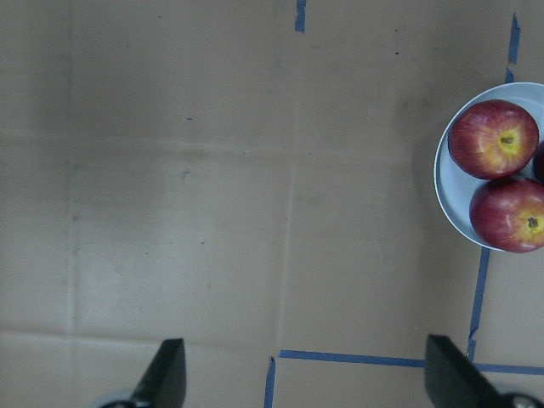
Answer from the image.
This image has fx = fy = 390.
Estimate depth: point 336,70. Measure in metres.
Depth: 0.429 m.

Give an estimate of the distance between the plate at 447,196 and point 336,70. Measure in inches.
About 7.3 in, straight-line.

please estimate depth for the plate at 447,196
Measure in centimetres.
It's about 43.8 cm away.

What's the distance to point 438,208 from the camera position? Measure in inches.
Maybe 17.6 in.

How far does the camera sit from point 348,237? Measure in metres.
Around 0.452 m.

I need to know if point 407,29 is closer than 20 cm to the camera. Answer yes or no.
No.

